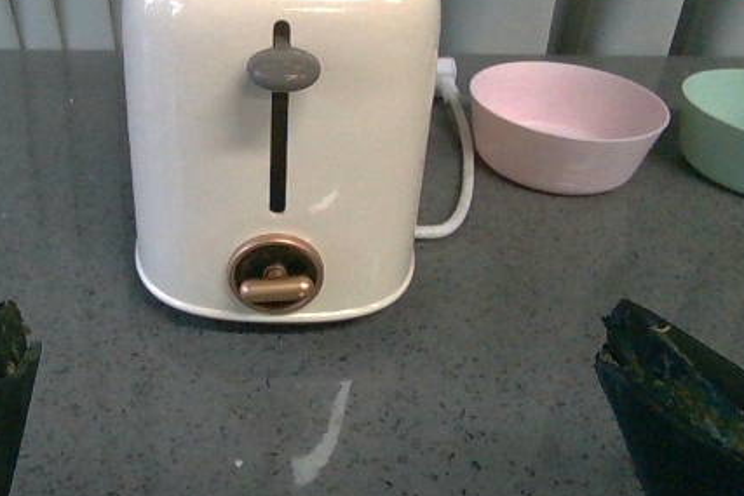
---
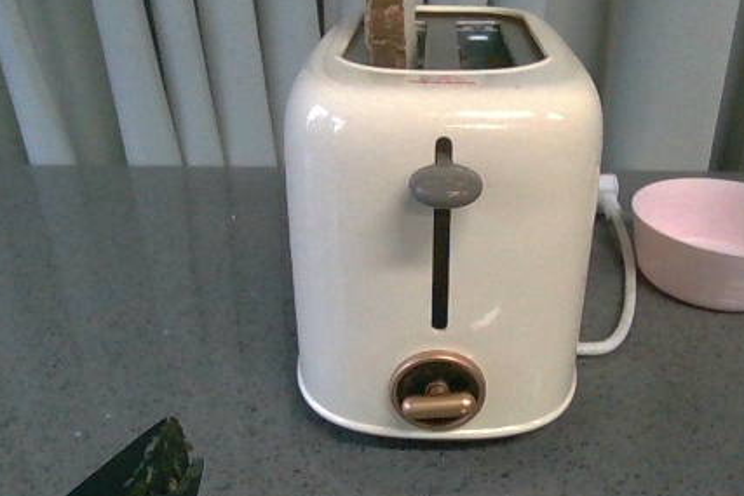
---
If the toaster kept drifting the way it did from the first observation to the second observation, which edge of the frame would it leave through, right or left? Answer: right
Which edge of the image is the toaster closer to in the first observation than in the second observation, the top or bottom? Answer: top
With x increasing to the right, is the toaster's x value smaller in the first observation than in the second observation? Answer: yes
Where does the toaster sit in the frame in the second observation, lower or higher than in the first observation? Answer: lower
